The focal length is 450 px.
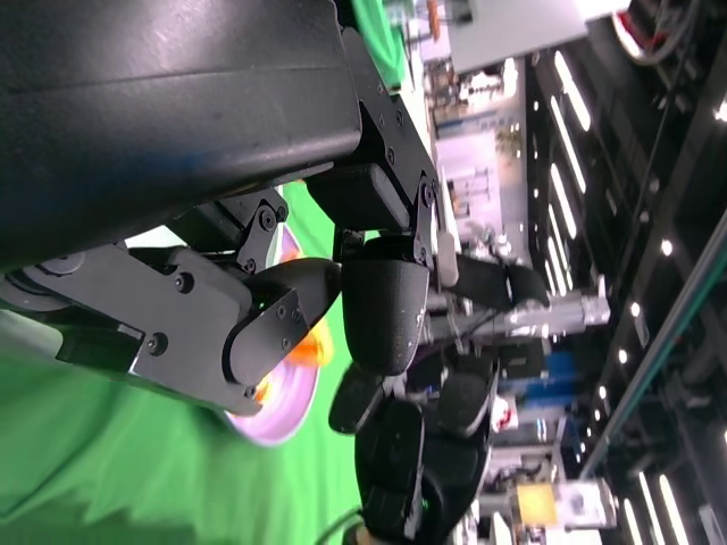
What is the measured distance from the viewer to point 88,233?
0.186ft

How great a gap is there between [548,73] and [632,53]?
0.893 metres

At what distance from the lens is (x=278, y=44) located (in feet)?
0.239

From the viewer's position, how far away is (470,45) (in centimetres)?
124.8

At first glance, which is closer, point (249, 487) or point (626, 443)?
point (249, 487)

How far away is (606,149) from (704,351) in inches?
98.90

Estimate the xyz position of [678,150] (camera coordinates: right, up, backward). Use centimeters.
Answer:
(296.0, 118.0, -423.4)

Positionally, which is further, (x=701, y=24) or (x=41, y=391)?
(x=701, y=24)

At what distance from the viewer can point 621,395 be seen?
5.487 meters

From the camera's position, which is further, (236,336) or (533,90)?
(533,90)

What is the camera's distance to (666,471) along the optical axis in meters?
5.302

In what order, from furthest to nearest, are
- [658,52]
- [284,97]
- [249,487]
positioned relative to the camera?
[658,52] → [249,487] → [284,97]

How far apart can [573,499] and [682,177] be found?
3.589 metres

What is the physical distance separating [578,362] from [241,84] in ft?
20.218

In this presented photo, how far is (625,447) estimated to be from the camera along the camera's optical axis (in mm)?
5502

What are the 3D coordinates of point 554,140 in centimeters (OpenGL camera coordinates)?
(224.1, 161.7, -539.5)

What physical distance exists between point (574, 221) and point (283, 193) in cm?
596.2

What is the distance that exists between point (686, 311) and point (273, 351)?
5.225 m

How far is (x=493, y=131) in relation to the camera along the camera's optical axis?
17.852 feet

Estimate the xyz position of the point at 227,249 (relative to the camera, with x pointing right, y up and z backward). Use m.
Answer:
(-0.042, 0.007, -0.132)

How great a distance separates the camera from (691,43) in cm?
373.0

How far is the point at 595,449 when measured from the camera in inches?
219.66

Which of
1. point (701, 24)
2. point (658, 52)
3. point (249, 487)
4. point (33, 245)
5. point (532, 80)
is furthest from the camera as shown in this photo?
point (532, 80)
